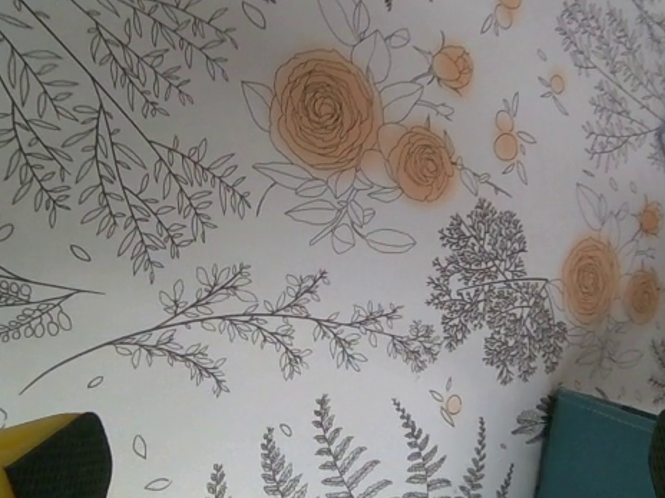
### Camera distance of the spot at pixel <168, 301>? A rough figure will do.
I'd estimate 0.16 meters.

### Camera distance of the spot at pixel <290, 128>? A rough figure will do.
I'd estimate 0.17 meters.

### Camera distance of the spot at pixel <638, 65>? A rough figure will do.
I'd estimate 0.26 meters.

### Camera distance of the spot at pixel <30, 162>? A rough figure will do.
I'd estimate 0.14 meters.

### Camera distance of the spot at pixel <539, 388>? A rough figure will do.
I'd estimate 0.23 meters.

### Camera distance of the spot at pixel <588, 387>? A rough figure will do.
I'd estimate 0.25 meters.

